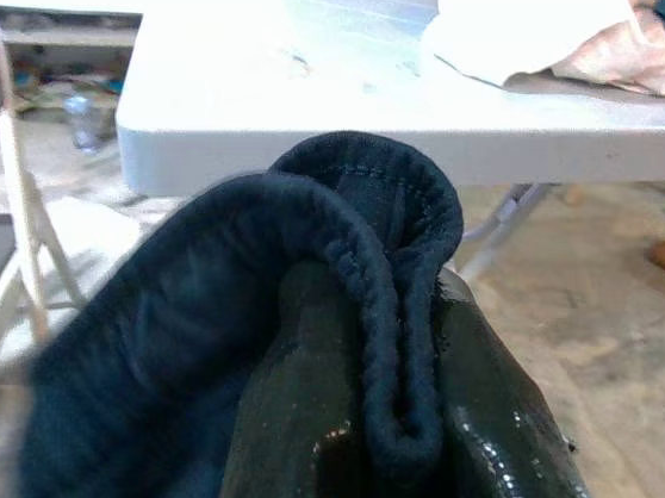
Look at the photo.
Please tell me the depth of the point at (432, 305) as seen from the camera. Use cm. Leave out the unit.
7
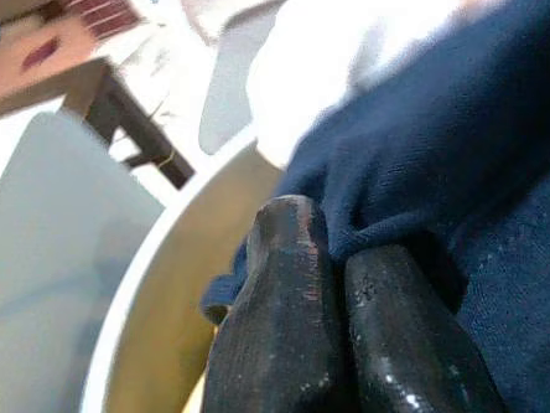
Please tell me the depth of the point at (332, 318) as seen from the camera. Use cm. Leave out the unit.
7
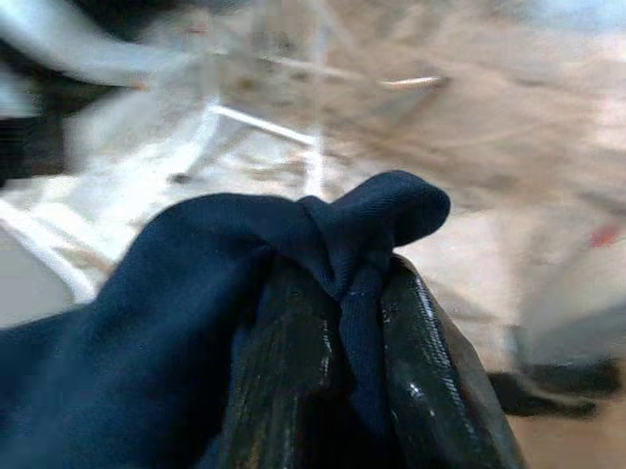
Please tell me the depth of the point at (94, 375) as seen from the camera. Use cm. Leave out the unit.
8
